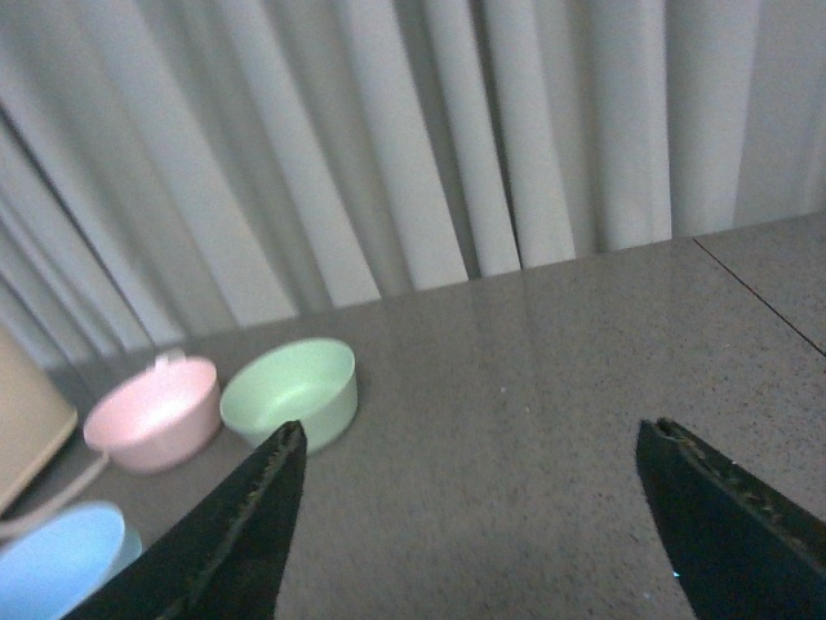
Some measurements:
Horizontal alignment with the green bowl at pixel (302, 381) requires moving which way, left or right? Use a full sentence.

Horizontally, the green bowl at pixel (302, 381) is offset from the gripper to the left.

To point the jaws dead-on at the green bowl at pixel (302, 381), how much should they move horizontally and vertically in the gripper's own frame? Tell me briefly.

Move 0.115 meters left and 0.230 meters down.

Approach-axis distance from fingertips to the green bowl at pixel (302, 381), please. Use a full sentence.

Along the tool axis, the green bowl at pixel (302, 381) sits beyond the tool tip by 0.317 meters.

